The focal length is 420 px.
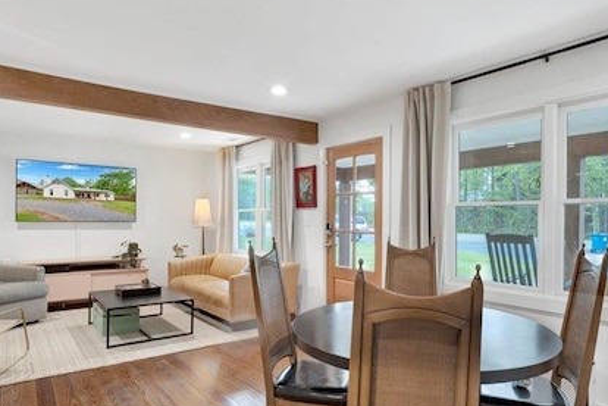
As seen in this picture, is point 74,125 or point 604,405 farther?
point 74,125

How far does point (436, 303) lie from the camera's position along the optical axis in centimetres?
108

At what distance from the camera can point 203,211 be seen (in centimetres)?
681

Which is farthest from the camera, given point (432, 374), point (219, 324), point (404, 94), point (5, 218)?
point (5, 218)

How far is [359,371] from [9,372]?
11.0 ft

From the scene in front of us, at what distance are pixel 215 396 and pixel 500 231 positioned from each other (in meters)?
2.37

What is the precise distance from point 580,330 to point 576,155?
1.43 metres

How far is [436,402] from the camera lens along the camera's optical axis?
1.14 metres

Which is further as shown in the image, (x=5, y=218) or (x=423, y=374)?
(x=5, y=218)

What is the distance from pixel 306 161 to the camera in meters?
5.12

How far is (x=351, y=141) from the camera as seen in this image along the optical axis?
174 inches

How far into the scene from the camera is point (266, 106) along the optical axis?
442 cm

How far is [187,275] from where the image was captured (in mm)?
5709

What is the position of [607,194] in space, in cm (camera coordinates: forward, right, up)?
(250, 191, 5)

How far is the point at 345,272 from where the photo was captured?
14.5 feet

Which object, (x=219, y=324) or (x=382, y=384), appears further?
(x=219, y=324)

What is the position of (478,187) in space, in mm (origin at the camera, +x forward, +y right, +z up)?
(3256, 1391, 120)

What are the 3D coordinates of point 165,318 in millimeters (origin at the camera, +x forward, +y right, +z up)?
(5024, -1600, -1354)

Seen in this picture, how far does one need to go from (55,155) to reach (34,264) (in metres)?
1.50

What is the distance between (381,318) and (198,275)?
16.2 feet

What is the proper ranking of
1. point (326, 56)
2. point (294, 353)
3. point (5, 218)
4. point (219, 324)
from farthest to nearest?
point (5, 218) → point (219, 324) → point (326, 56) → point (294, 353)

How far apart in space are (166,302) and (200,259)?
5.54 feet

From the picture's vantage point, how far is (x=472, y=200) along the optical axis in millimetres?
3291
